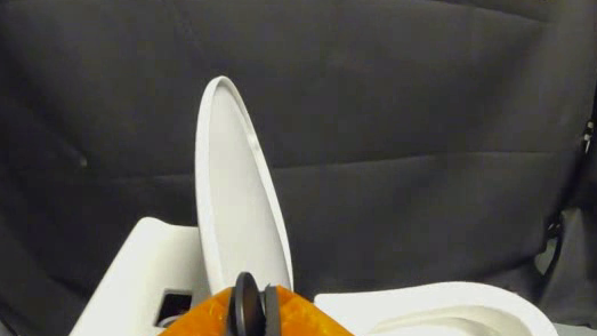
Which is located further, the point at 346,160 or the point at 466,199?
the point at 466,199

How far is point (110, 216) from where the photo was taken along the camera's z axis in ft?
2.273

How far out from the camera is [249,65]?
637 mm

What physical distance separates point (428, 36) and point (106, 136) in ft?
2.211

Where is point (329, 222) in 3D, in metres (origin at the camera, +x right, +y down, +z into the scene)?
(0.068, 0.135, 0.804)

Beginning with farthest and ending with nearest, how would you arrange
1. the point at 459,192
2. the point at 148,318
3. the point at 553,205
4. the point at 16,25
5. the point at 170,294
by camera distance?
1. the point at 553,205
2. the point at 459,192
3. the point at 16,25
4. the point at 170,294
5. the point at 148,318

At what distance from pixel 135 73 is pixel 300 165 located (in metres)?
0.370

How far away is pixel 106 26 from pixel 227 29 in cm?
21.8

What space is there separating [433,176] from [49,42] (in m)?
0.854

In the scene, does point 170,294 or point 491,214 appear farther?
point 491,214

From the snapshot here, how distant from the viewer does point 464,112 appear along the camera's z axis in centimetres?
77.6

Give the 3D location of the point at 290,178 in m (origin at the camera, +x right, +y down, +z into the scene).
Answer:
(-0.015, 0.025, 0.740)

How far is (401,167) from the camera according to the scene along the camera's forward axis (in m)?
0.790

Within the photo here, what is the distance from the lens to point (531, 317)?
1.670 feet

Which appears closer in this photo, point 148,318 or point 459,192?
point 148,318

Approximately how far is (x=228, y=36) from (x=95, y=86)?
0.264m

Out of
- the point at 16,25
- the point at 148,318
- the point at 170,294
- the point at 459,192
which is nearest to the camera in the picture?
the point at 148,318

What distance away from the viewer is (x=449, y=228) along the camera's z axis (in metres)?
0.897

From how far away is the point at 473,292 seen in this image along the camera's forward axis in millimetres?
580

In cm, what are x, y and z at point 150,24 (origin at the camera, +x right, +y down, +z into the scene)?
(-25.3, -28.2, 56.5)

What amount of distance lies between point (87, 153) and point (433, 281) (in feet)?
3.092

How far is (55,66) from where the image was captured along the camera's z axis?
1.801 feet

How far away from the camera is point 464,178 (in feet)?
2.768
